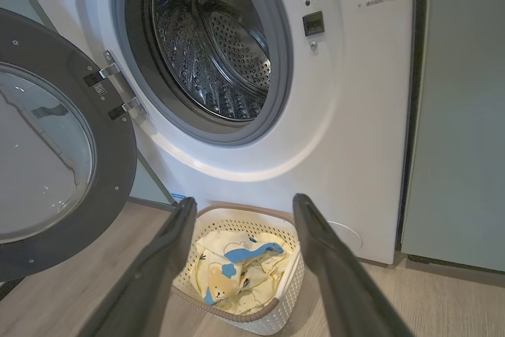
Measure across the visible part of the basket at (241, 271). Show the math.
Physical size ≈ 23.3 cm
Opposite edges: (224, 320), (264, 208)
Size in the image = sqrt((264 - 224)^2 + (320 - 208)^2) = 119 px
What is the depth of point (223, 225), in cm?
61.6
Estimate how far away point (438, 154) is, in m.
0.28
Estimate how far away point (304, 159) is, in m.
0.38
